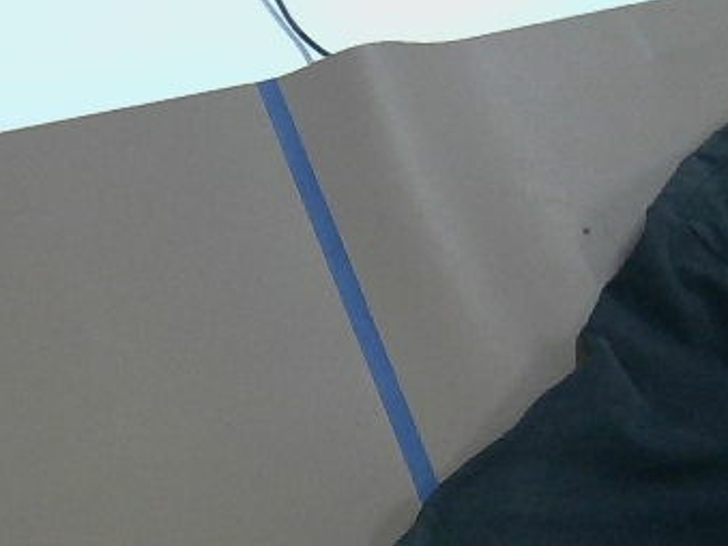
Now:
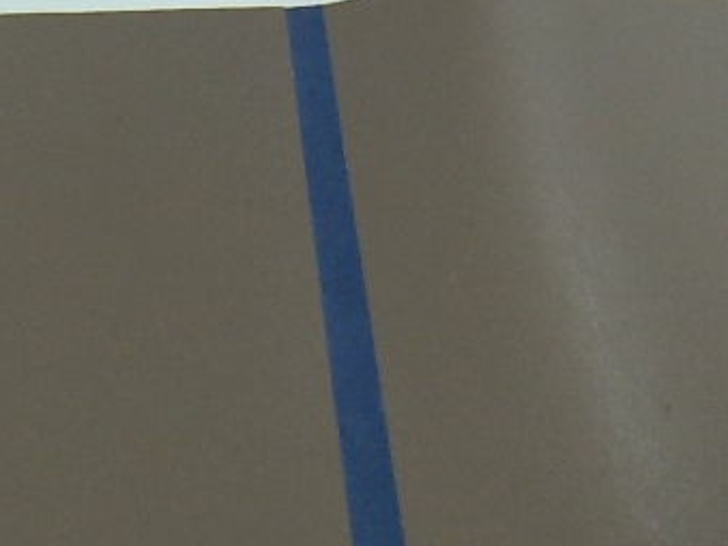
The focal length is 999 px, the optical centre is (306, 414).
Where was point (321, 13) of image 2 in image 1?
[277, 84]
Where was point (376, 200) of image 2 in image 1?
[340, 203]
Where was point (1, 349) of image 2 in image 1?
[184, 319]
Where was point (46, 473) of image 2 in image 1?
[230, 376]
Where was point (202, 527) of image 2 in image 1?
[309, 387]
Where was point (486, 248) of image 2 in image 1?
[399, 222]
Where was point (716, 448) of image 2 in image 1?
[519, 307]
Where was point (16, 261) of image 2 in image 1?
[172, 270]
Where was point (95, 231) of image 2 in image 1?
[205, 245]
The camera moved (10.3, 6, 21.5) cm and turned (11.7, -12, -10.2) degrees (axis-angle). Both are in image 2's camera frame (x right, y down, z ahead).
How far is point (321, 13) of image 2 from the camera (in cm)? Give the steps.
Match in image 1: (277, 84)
Lens distortion: small
Corrected for the turn = (277, 84) rotated by (-11.7, 12, 10.2) degrees = (525, 312)
Shift in y = 312 - 13 = 299 px
Pixels from centre = 312 - 414 = -102 px
Depth = (focal length * move down - pixels from centre * move ahead) / shift = (999 * 6 - (-102) * 21.5) / 299 = (5994 - (-2193)) / 299 = 8187 / 299 = 27.4 cm
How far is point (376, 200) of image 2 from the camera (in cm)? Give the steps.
Match in image 1: (340, 203)
Lens distortion: small
Corrected for the turn = (340, 203) rotated by (-11.7, 12, 10.2) degrees = (570, 435)
Shift in y = 435 - 200 = 235 px
Pixels from centre = 435 - 414 = 21 px
Depth = (focal length * move down - pixels from centre * move ahead) / shift = (999 * 6 - 21 * 21.5) / 235 = (5994 - 451.5) / 235 = 5542.5 / 235 = 23.6 cm
